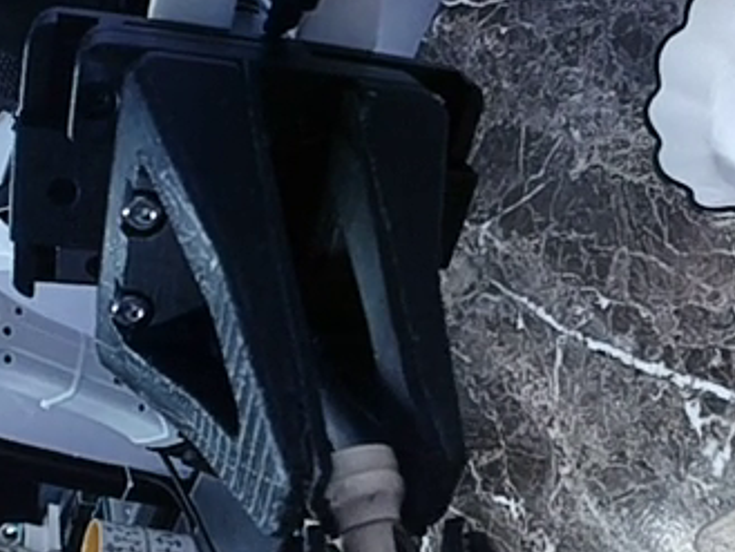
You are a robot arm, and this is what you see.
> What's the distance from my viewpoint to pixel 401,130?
13.3 cm.
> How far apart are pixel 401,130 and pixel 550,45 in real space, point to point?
44.6 cm.
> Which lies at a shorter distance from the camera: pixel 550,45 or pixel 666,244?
Pixel 666,244.
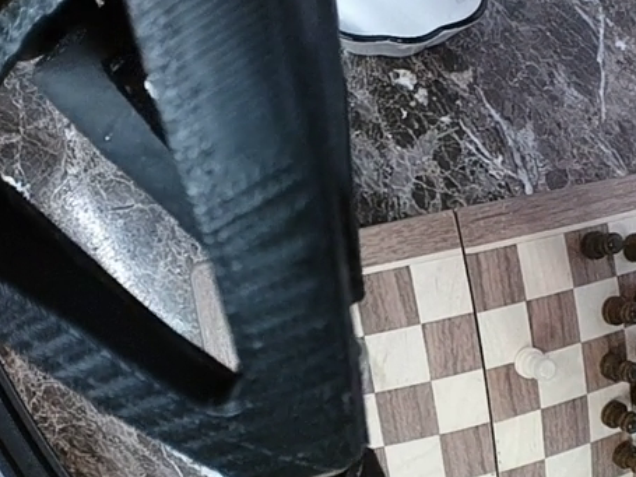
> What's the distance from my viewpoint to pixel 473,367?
23.5 cm.
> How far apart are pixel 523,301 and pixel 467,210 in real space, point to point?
5.7 cm.
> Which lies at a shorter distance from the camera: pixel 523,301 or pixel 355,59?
Pixel 523,301.
